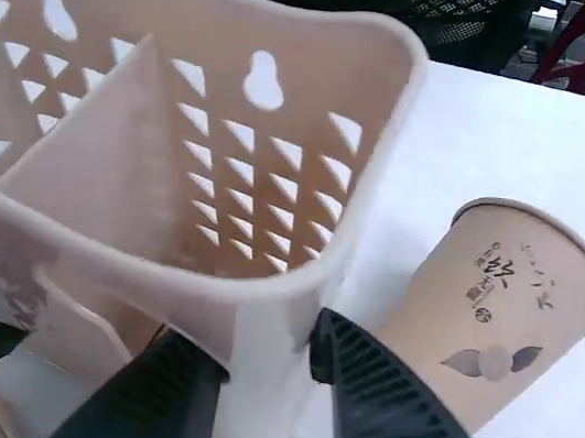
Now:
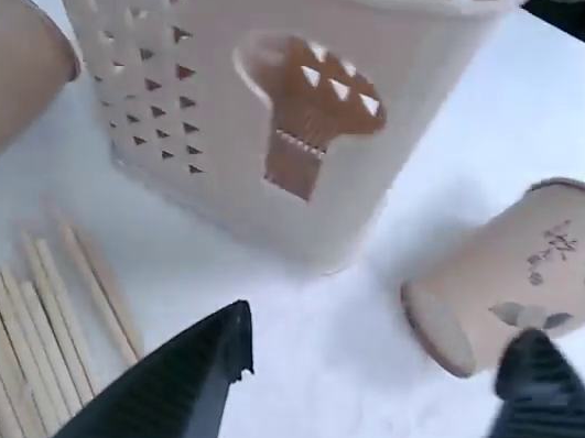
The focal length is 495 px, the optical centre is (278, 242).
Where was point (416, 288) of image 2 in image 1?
hidden
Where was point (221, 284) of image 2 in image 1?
hidden
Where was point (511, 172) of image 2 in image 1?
[439, 208]
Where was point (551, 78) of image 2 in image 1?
[453, 110]
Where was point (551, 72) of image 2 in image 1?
[451, 104]
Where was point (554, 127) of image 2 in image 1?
[470, 154]
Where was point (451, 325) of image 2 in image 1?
hidden
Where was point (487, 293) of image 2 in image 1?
[435, 345]
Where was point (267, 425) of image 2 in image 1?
out of view
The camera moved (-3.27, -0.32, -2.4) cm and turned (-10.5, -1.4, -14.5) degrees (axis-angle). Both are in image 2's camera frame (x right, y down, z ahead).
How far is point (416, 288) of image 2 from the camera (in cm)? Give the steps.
Same point in image 1: hidden, so can't triangulate
Estimated depth ≈ 22.3 cm
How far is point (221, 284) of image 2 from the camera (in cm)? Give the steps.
Same point in image 1: hidden, so can't triangulate
Estimated depth ≈ 24.3 cm
